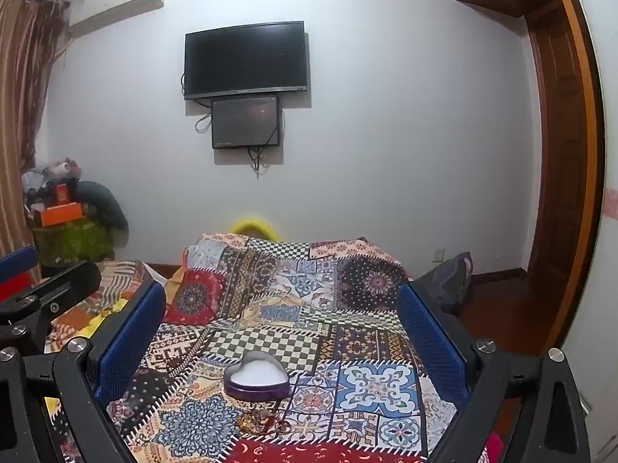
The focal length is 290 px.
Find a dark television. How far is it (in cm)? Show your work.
Pixel: (242, 120)
Endpoints: (211, 124), (279, 120)
Size in pixels = √((279 - 211)² + (124 - 120)²) = 68 px
Physical size ≈ 39.3 cm
Distance from the camera = focal length · physical size / size in pixels = 290 · 39.3 / 68 = 167.6 cm
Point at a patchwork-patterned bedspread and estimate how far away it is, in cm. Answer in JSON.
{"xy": [363, 409], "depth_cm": 31.7}
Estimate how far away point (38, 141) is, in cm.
168.5
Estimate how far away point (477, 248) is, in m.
1.654
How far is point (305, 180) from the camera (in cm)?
168.1
